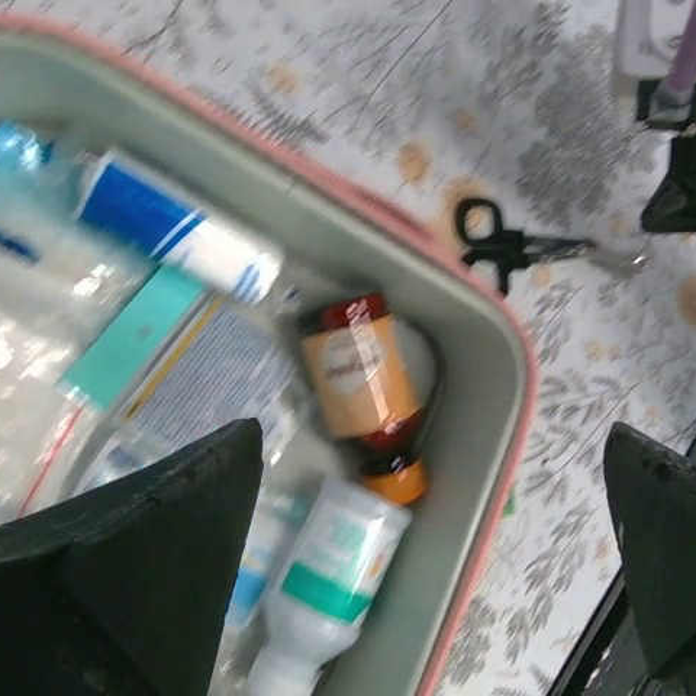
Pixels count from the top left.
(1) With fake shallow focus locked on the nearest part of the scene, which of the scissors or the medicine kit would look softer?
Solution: The scissors
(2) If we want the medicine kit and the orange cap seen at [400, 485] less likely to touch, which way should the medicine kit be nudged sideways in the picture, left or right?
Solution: Left
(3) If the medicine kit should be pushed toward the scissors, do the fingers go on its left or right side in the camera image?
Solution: Left
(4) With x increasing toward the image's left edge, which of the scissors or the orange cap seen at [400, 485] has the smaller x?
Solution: The scissors
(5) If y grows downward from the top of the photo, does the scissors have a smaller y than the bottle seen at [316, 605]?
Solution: Yes
